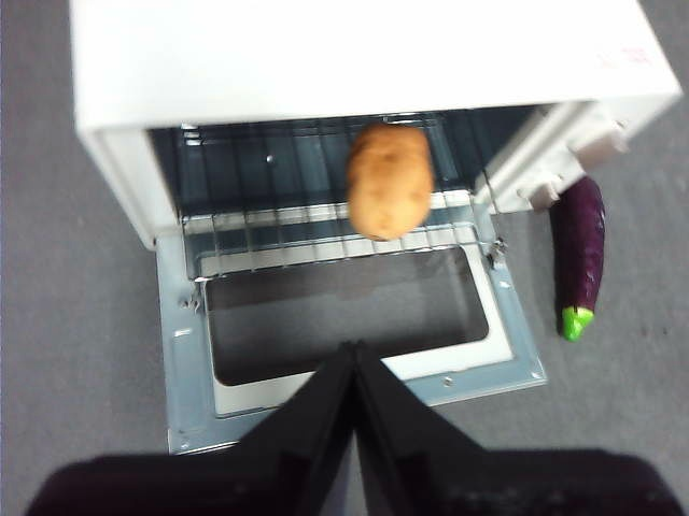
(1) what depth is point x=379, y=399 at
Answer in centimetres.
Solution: 9.6 centimetres.
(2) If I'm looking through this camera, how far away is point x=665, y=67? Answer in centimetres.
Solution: 31.5 centimetres.
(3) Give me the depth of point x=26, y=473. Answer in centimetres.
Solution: 34.9 centimetres.
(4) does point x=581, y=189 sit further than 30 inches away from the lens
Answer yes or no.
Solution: No.
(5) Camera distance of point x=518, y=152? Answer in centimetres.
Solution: 36.9 centimetres.
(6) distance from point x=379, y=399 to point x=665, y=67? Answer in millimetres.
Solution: 330 millimetres.
